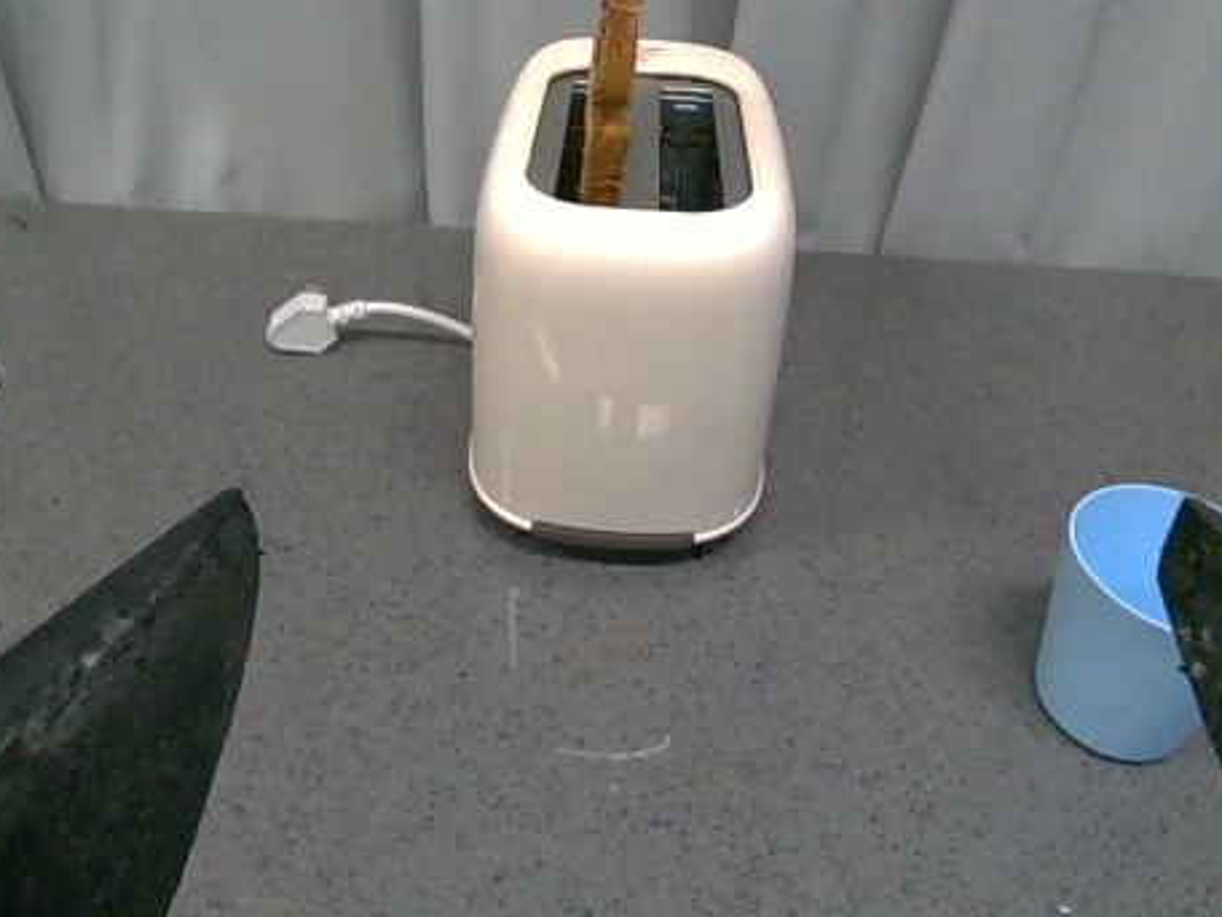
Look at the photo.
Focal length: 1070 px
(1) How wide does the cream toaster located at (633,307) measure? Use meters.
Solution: 0.121 m
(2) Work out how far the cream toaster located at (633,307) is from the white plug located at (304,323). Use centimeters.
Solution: 25.3 cm
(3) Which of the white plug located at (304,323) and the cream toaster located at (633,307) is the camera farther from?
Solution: the white plug
